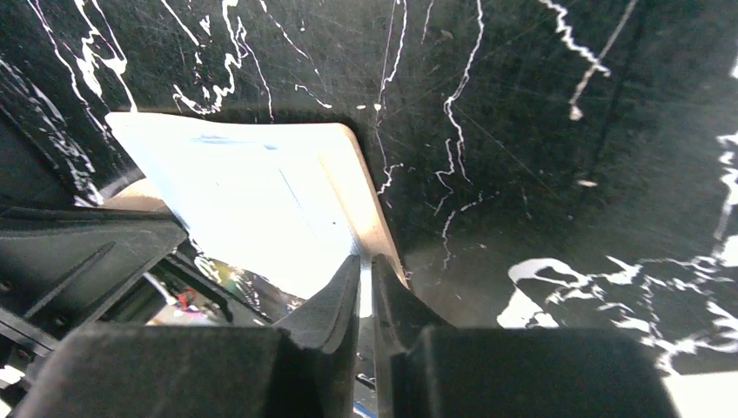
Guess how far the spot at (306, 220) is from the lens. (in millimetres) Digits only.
158
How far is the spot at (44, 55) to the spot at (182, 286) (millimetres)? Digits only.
247
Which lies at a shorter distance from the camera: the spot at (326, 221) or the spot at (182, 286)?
spot at (326, 221)
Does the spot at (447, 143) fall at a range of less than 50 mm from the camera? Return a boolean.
false
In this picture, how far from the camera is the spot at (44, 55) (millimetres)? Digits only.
191
